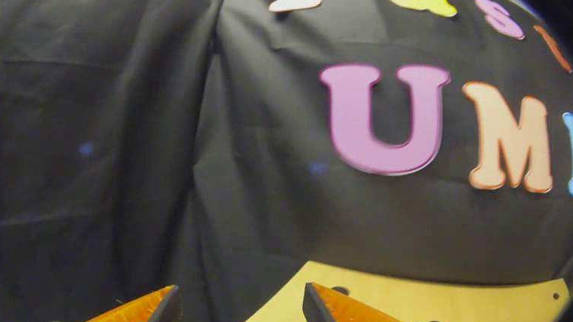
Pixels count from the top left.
1. Which of pixel (235, 253) and pixel (105, 284) is at the front, depth-wise?
A. pixel (235, 253)
B. pixel (105, 284)
B. pixel (105, 284)
2. Is pixel (143, 94) or is pixel (269, 153) the farther one from the camera?
A. pixel (143, 94)
B. pixel (269, 153)
B. pixel (269, 153)
3. Camera distance of pixel (115, 113)?
A. 0.960 metres
B. 1.995 metres
C. 0.462 metres
C. 0.462 metres
